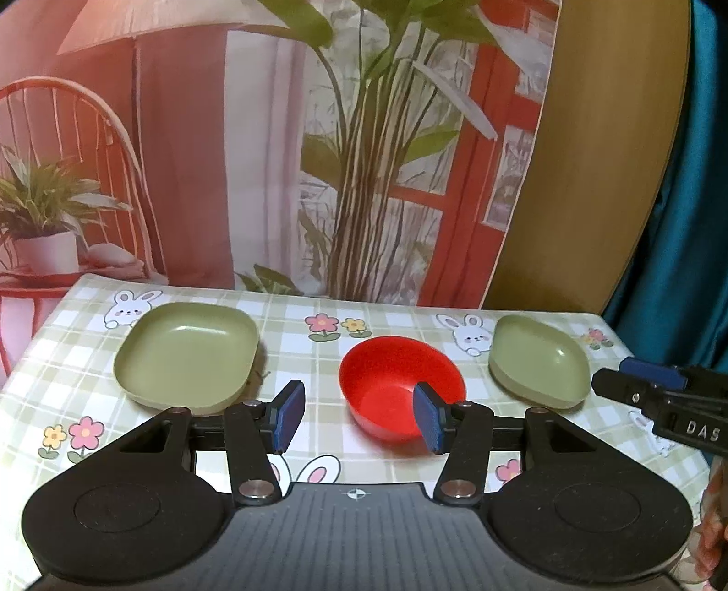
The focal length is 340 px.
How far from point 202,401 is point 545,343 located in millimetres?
439

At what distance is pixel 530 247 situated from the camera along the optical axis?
0.522 metres

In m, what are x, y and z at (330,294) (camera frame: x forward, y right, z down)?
(0.524, -0.052, -0.002)

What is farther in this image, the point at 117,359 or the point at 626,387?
the point at 117,359

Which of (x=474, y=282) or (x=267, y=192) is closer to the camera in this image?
(x=267, y=192)

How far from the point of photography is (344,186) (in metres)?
0.413

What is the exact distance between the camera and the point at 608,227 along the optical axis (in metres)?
0.485

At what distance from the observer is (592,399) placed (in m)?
0.367

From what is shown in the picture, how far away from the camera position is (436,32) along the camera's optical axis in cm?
29.6

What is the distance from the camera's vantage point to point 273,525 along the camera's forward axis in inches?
1.87

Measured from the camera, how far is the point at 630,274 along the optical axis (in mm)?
525

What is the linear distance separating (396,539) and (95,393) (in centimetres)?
36.1

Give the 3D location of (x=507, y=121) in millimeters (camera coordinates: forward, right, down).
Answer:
(371, 185, -224)

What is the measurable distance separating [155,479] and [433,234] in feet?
1.469

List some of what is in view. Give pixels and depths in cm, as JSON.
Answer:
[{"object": "printed backdrop", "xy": [272, 135], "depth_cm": 35.6}, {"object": "green checked cloth", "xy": [299, 327], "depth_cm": 40.9}, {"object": "red bowl", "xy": [400, 387], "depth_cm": 34.3}]

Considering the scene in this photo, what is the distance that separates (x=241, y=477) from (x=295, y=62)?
38.2 cm

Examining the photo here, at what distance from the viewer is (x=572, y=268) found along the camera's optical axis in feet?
1.768

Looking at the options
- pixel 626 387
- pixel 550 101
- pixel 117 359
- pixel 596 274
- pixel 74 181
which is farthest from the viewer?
pixel 596 274
